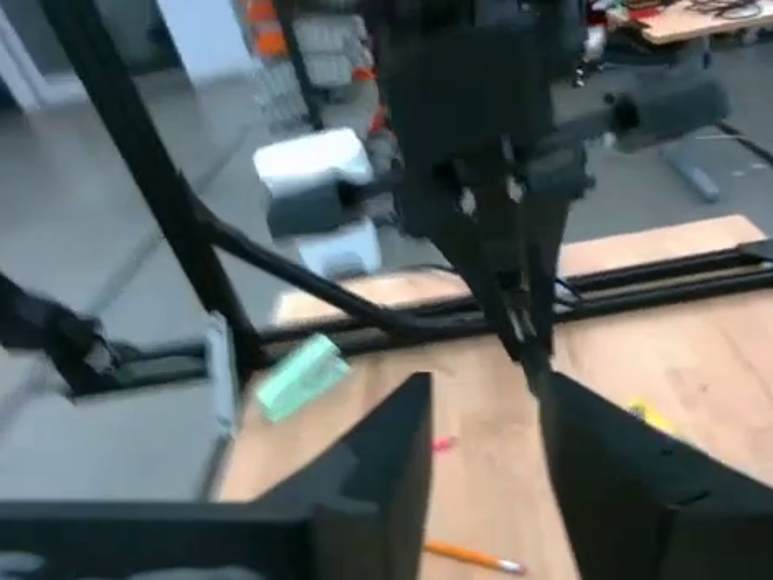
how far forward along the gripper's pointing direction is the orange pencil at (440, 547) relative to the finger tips 10.9 in.
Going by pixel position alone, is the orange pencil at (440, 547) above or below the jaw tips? Below.
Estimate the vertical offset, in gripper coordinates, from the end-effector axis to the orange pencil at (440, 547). Down by 12.6 in.
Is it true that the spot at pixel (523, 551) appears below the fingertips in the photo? Yes.
